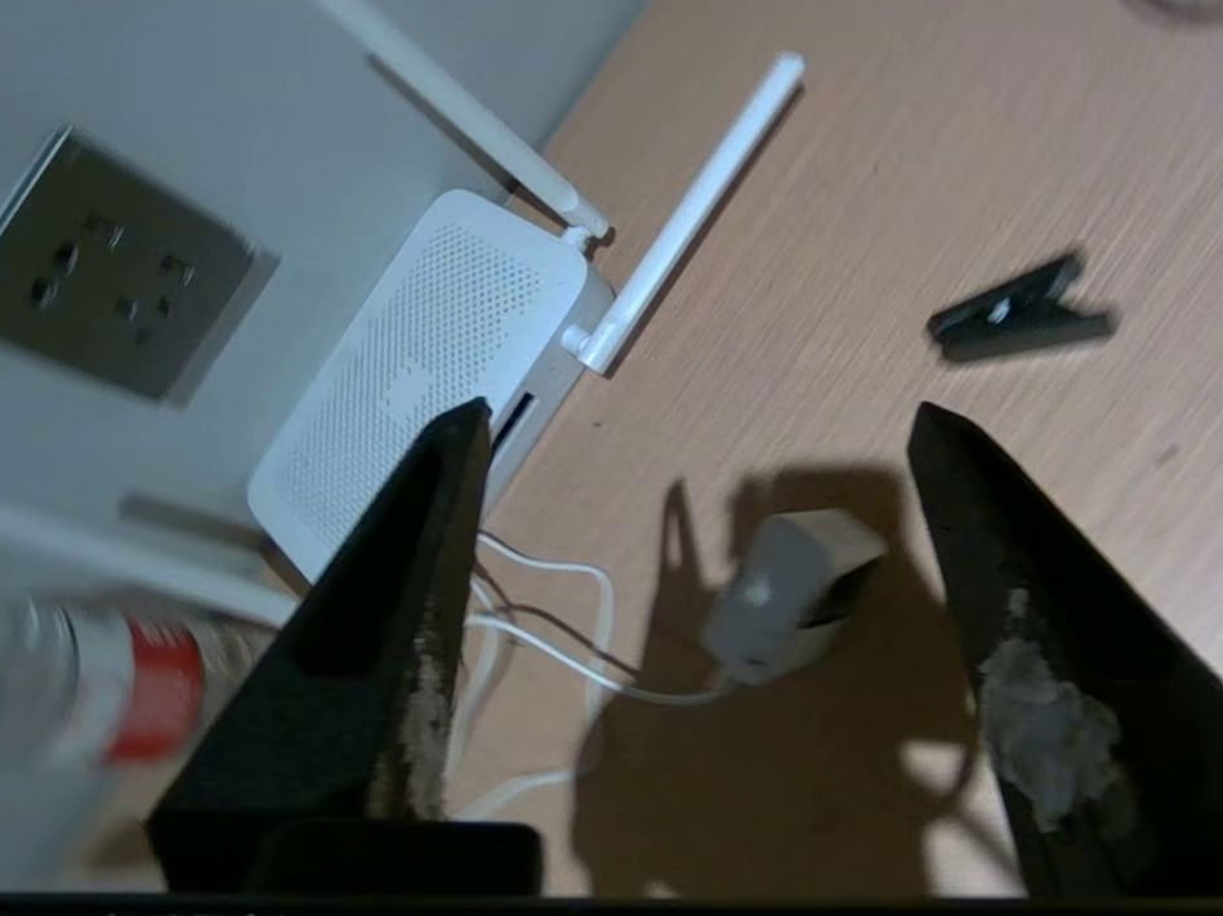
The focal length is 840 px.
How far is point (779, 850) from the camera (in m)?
0.32
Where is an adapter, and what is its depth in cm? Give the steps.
Pixel: (790, 594)
Opposite edges: (737, 571), (839, 629)
Span in the image = sqrt((839 - 737)^2 + (629 - 571)^2) = 117 px
Actual span: about 4.6 cm
Depth = focal length * actual span / span in the image = 840 * 4.6 / 117 = 33.0 cm
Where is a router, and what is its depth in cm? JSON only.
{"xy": [423, 374], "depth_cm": 43.7}
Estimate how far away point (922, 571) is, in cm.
32.6
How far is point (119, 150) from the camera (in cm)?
33.9
